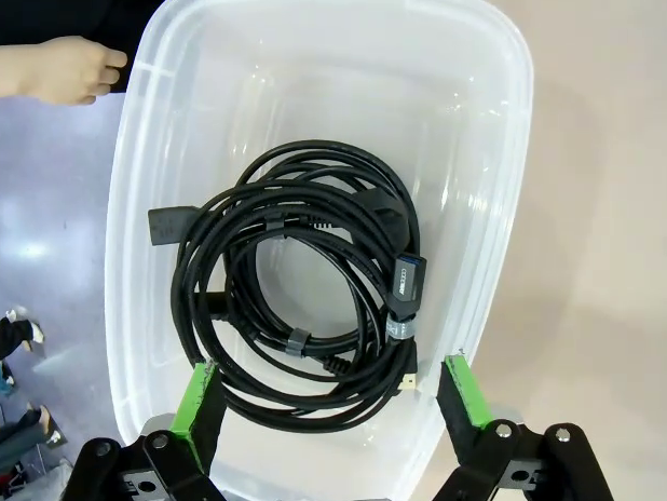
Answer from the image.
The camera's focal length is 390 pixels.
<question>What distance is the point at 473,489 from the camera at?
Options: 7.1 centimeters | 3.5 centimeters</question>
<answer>7.1 centimeters</answer>
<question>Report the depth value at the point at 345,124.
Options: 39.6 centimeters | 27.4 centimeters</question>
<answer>27.4 centimeters</answer>
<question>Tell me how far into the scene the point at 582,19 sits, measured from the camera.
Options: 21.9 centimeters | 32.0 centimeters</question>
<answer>21.9 centimeters</answer>
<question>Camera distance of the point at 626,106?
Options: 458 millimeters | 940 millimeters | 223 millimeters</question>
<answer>223 millimeters</answer>
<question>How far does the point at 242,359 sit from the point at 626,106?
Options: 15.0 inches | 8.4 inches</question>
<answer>15.0 inches</answer>
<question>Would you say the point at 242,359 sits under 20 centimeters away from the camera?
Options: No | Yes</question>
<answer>No</answer>
